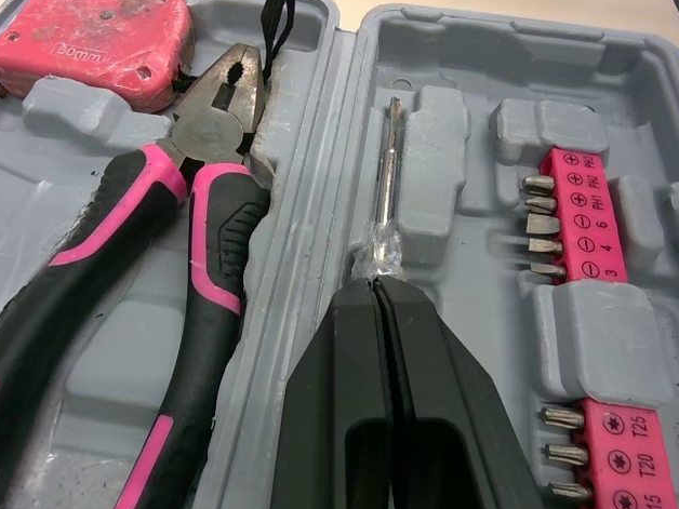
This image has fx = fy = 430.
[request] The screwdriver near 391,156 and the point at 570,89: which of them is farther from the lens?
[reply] point at 570,89
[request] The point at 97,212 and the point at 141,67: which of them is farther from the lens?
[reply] point at 141,67
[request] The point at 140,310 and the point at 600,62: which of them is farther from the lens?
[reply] point at 600,62
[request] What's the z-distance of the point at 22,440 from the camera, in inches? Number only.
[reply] 3.7
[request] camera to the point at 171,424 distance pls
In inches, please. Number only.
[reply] 3.6
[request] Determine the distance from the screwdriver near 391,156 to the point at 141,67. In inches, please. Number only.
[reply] 3.6
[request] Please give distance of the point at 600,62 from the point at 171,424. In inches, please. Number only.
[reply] 7.4
